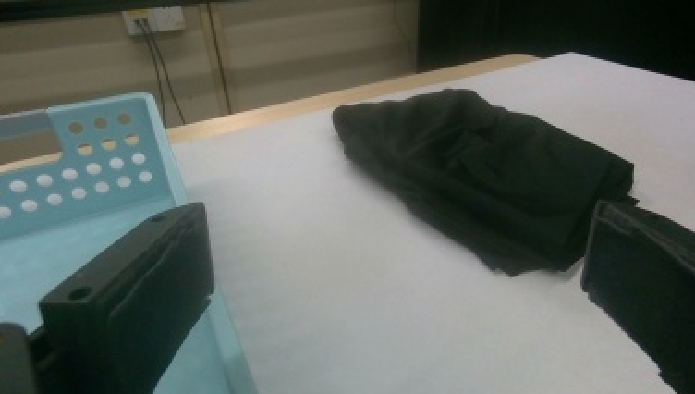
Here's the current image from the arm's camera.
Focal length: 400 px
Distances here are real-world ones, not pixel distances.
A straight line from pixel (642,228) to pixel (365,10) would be 174.5cm long.
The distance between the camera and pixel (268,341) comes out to 21.1cm.
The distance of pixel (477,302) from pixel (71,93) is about 140.1cm.
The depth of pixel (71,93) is 122.3cm.
